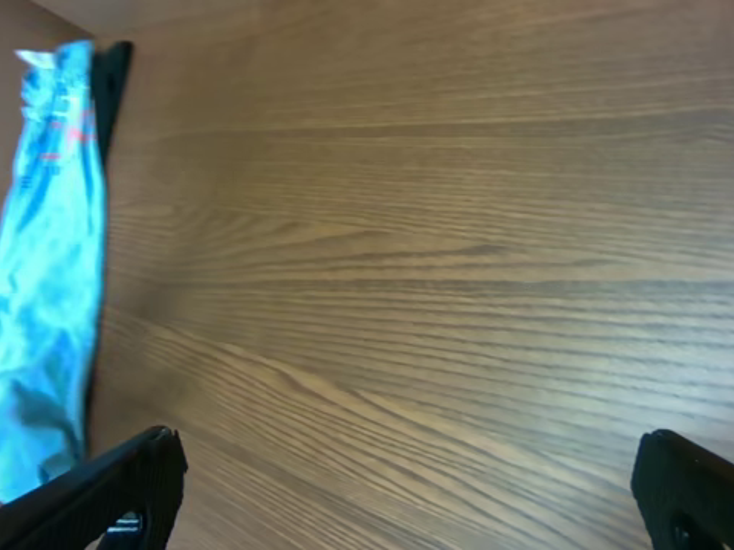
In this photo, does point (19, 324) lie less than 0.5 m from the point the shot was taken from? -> No.
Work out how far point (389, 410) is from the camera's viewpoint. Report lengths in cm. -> ~34.2 cm.
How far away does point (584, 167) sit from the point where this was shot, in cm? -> ~31.3 cm.
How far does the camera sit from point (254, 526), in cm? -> ~37.7 cm.
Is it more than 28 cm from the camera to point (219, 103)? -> Yes.
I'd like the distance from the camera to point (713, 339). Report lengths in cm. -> ~24.8 cm.
